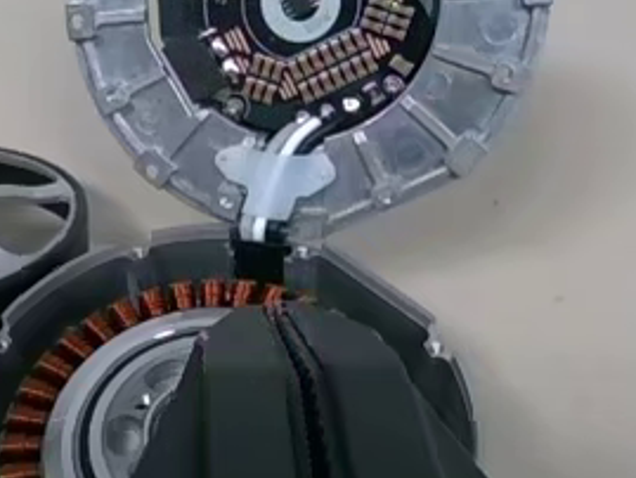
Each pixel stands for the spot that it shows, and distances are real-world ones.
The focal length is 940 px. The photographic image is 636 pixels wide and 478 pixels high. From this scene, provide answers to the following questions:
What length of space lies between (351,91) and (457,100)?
0.067 feet

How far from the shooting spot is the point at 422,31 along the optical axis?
0.186m

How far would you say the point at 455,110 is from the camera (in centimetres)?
18.5

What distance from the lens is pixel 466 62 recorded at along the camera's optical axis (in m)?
0.181

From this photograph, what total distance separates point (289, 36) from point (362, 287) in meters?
0.051

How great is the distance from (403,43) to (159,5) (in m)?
0.049

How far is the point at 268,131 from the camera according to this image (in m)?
0.192

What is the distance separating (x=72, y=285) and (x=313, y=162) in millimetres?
54

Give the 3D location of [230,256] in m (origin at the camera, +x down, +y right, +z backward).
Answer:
(0.004, -0.018, -0.193)

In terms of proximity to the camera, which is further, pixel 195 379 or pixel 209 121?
pixel 209 121

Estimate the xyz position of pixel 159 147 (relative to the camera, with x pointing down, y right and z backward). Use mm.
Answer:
(-19, -32, -189)

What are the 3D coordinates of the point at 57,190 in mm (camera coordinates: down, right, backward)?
(-11, -60, -211)

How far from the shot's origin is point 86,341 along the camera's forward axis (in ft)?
0.589

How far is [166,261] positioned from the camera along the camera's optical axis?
19.0cm

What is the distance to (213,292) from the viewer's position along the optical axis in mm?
187

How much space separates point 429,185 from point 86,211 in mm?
76

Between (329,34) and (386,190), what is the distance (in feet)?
0.107

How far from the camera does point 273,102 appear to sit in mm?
190

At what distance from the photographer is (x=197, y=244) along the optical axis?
191 millimetres
